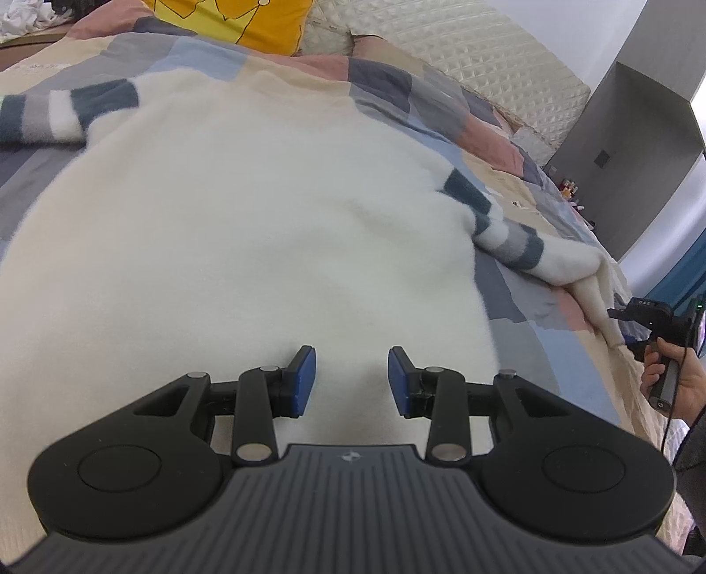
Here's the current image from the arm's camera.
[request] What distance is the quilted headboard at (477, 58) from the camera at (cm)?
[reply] Close to 94.3 cm.
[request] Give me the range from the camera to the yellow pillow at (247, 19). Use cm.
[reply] Roughly 66.2 cm from the viewpoint.
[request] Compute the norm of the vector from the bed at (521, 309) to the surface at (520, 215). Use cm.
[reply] Looks like 39.3 cm.
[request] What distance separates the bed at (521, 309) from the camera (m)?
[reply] Approximately 0.369 m.
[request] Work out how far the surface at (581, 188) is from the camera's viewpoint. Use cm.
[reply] It's roughly 140.3 cm from the lens.
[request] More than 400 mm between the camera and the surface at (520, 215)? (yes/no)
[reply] Yes.
